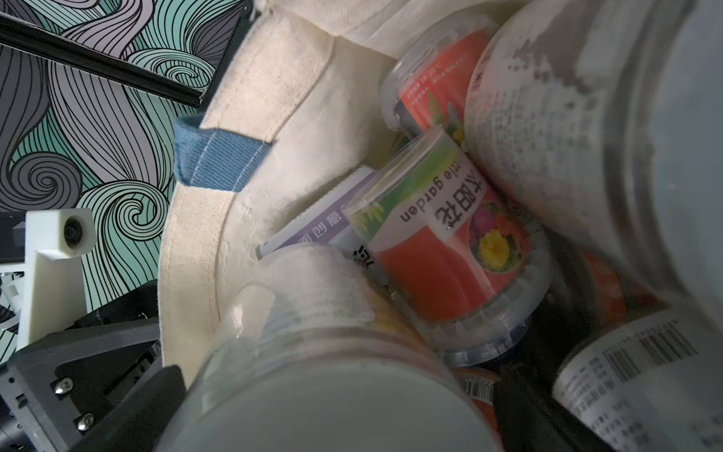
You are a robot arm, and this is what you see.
The distance between the lens and the point at <159, 159> is 62.8 centimetres.
In camera coordinates, the point at <110, 363> has a depth of 17.1 centimetres.
Measured point to point, the point at <44, 57> and the point at <439, 1> are 71.4 centimetres apart.
Seen from the camera, of the point at <62, 411> and the point at <439, 1> the further one is the point at <62, 411>.
